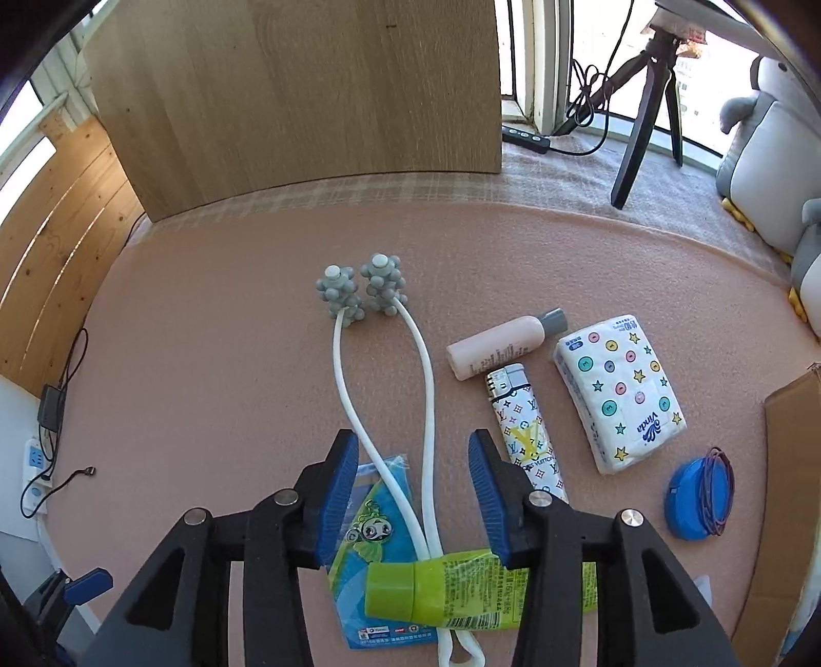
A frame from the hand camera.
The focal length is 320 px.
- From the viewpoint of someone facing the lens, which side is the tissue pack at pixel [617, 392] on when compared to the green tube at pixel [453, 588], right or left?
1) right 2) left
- 2
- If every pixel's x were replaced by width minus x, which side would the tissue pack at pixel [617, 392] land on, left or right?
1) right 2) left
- 2
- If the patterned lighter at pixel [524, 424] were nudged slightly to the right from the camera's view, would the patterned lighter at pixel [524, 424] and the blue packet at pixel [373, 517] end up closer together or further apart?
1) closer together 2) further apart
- 2
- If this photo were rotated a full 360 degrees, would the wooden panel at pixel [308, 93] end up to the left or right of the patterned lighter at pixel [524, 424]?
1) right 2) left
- 2
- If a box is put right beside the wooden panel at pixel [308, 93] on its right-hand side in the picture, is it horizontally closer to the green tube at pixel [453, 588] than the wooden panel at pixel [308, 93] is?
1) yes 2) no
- 1
